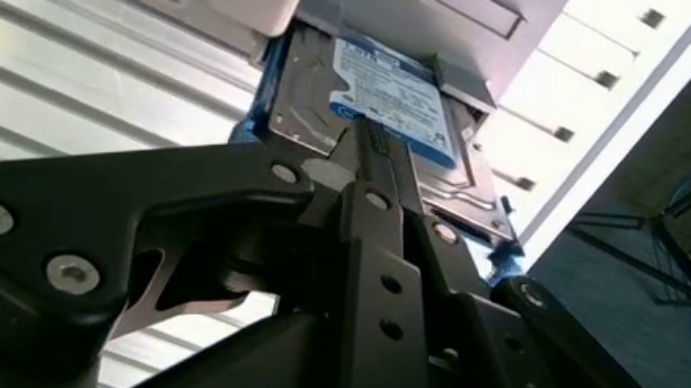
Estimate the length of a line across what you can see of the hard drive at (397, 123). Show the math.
Real size ≈ 10.0 cm
Edge pixels: (282, 64), (491, 171)
Apparent size = √((491 − 282)² + (171 − 64)²) = 235 px
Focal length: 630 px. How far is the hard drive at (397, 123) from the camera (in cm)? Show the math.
Distance = focal length × real size / apparent size = 630 × 10.0 / 235 = 26.8 cm
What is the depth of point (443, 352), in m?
0.103
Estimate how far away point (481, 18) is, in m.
0.326
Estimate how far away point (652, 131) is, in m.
1.253
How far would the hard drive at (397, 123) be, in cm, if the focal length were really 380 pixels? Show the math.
Distance = focal length × real size / apparent size = 380 × 10.0 / 235 = 16.2 cm
